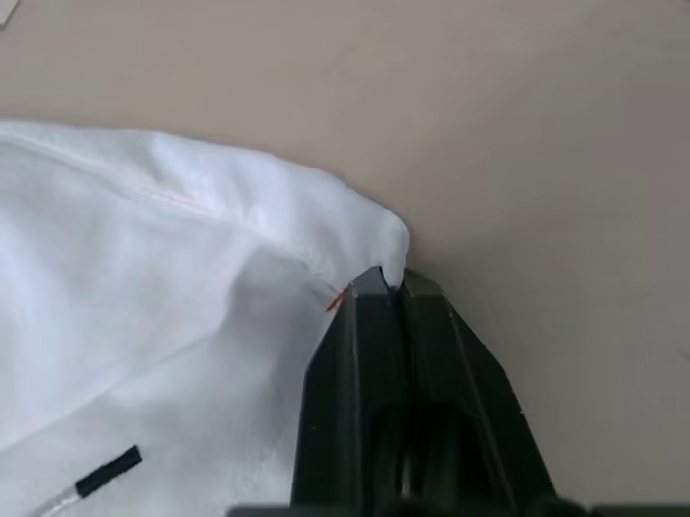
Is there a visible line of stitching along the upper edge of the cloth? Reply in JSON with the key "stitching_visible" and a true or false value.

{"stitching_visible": true}

What is the depth value of pixel [287, 313]? A rough figure will do.

around 97 mm

Which of pixel [458, 191] and pixel [391, 290] is at the greater distance from the camera?

pixel [458, 191]

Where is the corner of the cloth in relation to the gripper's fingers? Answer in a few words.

Between the fingertips

Say the depth of the spot seen at [162, 280]. A rough figure will do.

around 99 mm

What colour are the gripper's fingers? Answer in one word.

Black

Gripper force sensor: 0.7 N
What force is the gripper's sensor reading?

The gripper force sensor reads 0.7 N.

